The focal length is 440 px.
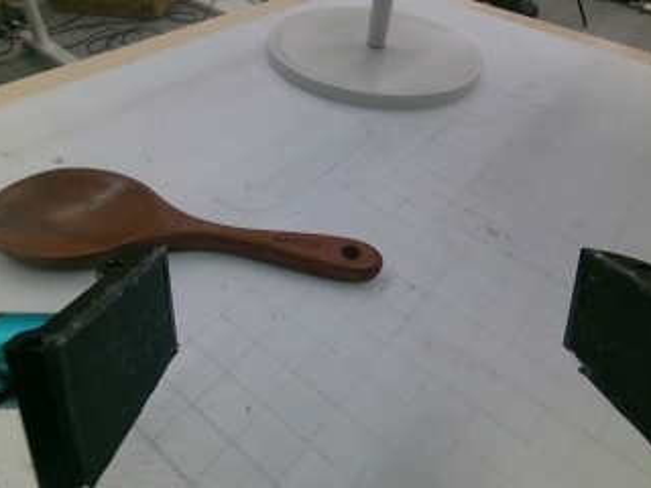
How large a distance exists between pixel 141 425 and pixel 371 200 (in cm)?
18.1

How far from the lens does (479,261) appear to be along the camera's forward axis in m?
0.255

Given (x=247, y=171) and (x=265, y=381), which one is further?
(x=247, y=171)

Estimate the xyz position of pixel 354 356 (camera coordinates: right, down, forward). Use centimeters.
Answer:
(1.4, 5.2, 20.6)

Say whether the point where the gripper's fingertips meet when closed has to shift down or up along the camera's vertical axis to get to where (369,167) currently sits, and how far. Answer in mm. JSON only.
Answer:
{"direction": "up", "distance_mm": 61}

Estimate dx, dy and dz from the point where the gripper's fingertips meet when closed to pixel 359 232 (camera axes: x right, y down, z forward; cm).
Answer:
(1.0, -1.4, 15.0)

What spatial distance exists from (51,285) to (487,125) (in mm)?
328

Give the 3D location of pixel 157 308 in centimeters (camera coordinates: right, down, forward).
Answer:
(-3.4, 1.3, 8.9)

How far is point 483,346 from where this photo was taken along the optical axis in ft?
0.703

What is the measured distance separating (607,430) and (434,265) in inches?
4.31

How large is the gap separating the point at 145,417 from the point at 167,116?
234 millimetres

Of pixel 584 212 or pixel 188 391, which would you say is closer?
pixel 188 391

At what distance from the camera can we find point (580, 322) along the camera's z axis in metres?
0.093

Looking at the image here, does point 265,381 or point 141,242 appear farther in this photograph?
point 141,242

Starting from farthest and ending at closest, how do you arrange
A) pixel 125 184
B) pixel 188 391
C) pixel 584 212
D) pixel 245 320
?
1. pixel 584 212
2. pixel 125 184
3. pixel 245 320
4. pixel 188 391

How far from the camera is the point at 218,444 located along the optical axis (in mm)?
174

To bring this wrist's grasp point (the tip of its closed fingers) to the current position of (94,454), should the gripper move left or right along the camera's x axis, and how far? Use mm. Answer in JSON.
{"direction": "left", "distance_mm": 45}

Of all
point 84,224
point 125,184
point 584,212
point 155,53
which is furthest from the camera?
point 155,53

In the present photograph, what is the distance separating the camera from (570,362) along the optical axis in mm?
212

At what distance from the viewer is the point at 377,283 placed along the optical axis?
0.237m

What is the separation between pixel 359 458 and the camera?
0.175 metres

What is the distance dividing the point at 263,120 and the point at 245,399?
0.735 feet

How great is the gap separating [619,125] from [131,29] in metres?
2.174

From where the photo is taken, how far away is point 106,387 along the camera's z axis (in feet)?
0.231

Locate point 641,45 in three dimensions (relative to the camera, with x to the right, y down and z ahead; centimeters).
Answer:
(172.6, -108.3, 238.6)

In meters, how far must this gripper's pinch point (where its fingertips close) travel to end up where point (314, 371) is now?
0.100

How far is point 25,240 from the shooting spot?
0.222m
